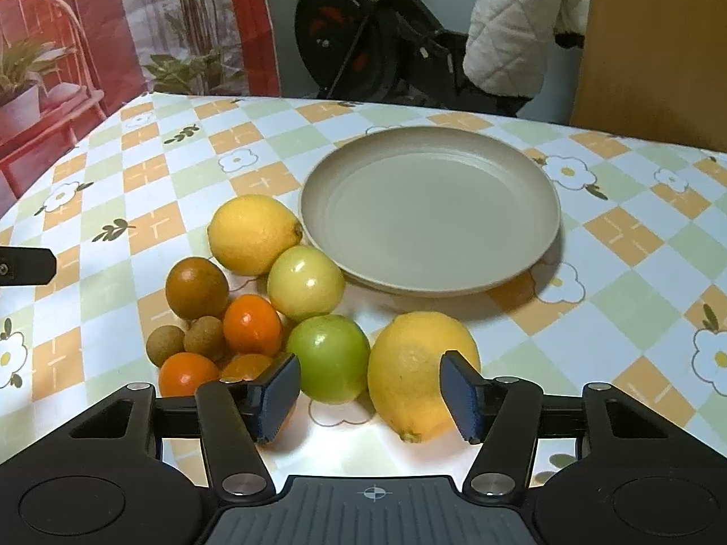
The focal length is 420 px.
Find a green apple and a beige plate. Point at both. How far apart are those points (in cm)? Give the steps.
Green apple: at (330, 347), depth ~ 20.9 cm
Beige plate: at (434, 211), depth ~ 32.6 cm
Gap across the image ~ 10.7 cm
Depth gap = 32.6 - 20.9 = 11.7 cm
Straight-line distance = sqrt(gap across the image**2 + depth gap**2) = sqrt(10.7**2 + 11.7**2) = 15.9 cm
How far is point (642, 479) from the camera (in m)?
0.05
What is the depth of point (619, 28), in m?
0.43
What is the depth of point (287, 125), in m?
0.45
